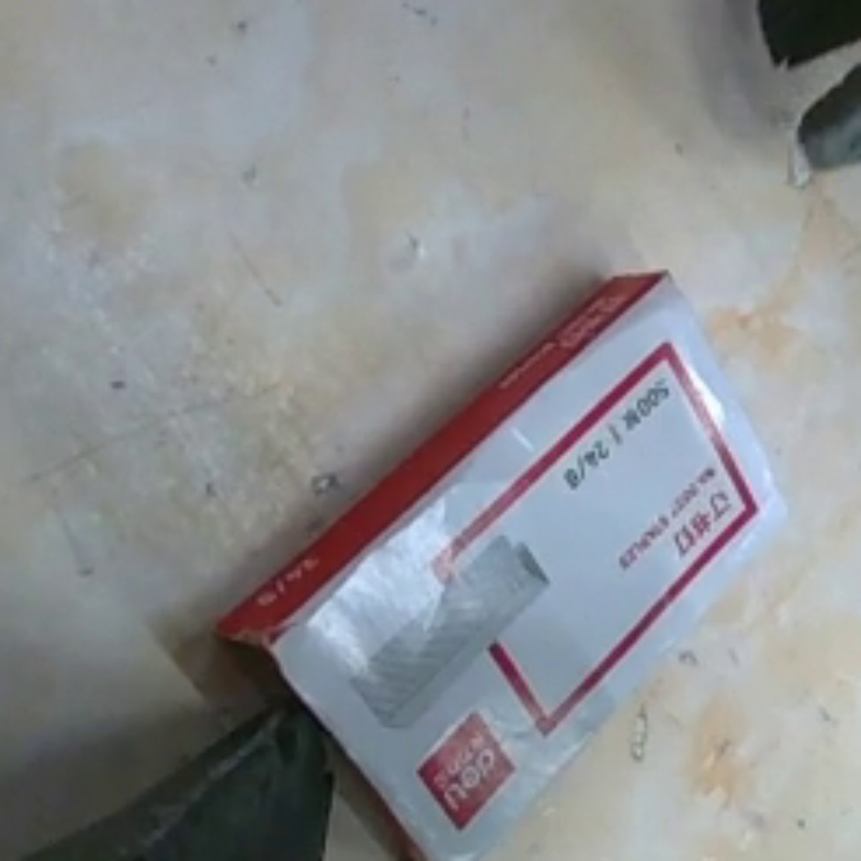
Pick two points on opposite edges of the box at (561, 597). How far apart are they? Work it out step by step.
True span ≈ 3.9 cm
Edges: (427, 444), (637, 684)
Span in pixels = √((637 - 427)² + (684 - 444)²) = 319 px
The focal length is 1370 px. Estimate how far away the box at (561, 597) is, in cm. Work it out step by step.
Distance from the camera = focal length · true span / span in pixels = 1370 · 3.9 / 319 = 16.7 cm
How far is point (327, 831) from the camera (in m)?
0.156
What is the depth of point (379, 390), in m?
0.156
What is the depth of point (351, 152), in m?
0.152
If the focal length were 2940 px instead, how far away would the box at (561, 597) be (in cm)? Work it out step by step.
Distance from the camera = focal length · true span / span in pixels = 2940 · 3.9 / 319 = 35.9 cm
